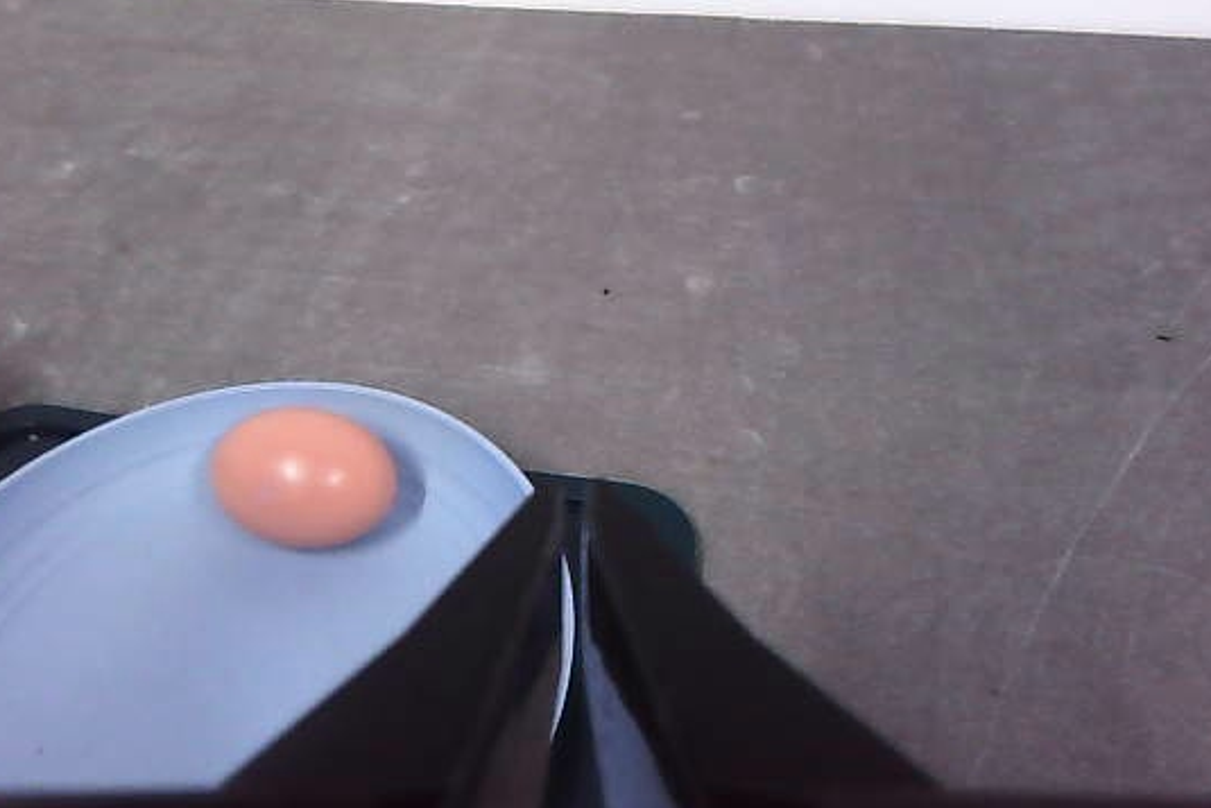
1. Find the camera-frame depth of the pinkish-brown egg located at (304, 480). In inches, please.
Around 12.2in
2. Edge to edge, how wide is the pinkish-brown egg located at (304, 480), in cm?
Around 5.8cm
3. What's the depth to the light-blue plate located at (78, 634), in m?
Around 0.307m
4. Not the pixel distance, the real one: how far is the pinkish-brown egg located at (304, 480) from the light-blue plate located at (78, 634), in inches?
Around 3.2in
